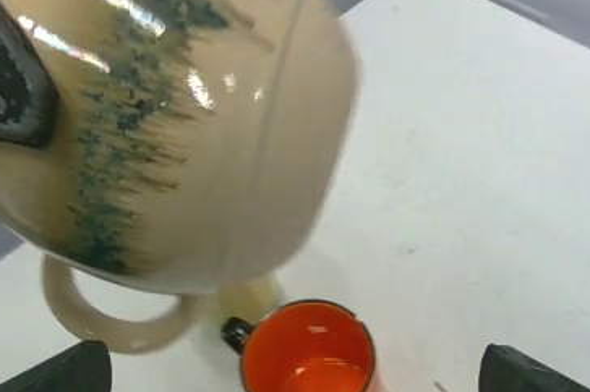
Q1. If the image were mistakenly rotated a full 360 degrees, which side of centre would the cream mug at (x=198, y=57) land on, right or left?
A1. left

Q2. Suppose the image is mirrored top-to-bottom; is the orange mug at (x=308, y=370) then positioned lower in it than the cream mug at (x=198, y=57)?
A2. no

Q3. If you swept your eyes up from the bottom edge of the picture, which of the orange mug at (x=308, y=370) or the cream mug at (x=198, y=57) would you come to first?
A3. the orange mug

Q4. If the arm picks up objects in order from the left of the image to the right, which does it grab first, the cream mug at (x=198, y=57) or the orange mug at (x=308, y=370)?
A4. the cream mug

